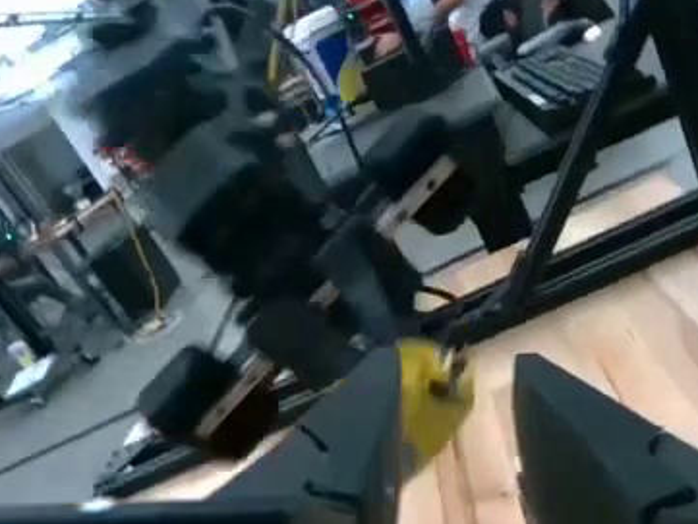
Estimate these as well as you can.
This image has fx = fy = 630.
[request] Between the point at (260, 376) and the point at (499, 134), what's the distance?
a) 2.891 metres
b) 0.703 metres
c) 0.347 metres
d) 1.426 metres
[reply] b
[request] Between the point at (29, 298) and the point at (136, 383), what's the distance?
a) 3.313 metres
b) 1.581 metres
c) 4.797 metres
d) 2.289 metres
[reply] b
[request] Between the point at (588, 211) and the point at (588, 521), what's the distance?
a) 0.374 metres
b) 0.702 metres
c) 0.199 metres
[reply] b
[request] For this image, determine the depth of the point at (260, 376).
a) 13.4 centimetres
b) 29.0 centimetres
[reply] b
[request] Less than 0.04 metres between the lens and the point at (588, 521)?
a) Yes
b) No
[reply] b
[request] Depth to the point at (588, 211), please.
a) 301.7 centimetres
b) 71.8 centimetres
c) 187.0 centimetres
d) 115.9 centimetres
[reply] b
